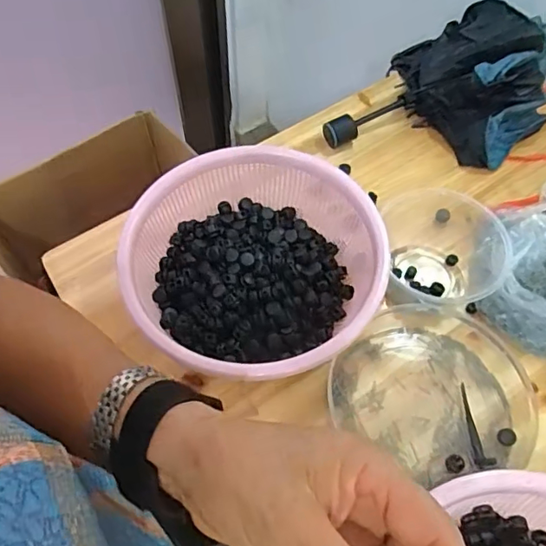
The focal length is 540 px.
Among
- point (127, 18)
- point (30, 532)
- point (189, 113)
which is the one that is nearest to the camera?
point (30, 532)

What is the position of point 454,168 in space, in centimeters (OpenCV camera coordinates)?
(25.2, -14.6, 75.8)

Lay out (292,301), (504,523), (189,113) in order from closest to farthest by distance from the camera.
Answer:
(504,523), (292,301), (189,113)

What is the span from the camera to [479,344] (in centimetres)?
62.4

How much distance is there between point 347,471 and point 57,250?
584mm

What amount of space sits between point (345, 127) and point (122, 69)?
0.607 m

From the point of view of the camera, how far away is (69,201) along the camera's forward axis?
4.151 ft

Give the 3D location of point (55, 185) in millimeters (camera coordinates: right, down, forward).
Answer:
(-519, -208, 1266)

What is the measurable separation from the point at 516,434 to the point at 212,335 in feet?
1.066

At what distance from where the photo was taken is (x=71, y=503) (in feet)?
0.735

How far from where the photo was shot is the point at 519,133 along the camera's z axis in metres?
0.773

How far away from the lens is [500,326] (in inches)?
24.37

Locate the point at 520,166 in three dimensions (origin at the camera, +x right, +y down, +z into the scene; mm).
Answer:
(341, -147, 755)

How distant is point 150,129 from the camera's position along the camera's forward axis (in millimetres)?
1279

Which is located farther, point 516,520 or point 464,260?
point 464,260

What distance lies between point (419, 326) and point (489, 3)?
0.502m

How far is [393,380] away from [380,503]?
39.5 cm

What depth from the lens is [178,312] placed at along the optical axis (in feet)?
1.966

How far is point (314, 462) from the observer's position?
0.222 m

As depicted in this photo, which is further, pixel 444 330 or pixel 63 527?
pixel 444 330

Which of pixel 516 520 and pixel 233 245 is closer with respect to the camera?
pixel 516 520

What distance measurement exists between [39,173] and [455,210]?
96.6 cm

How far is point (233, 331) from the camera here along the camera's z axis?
57.5 centimetres
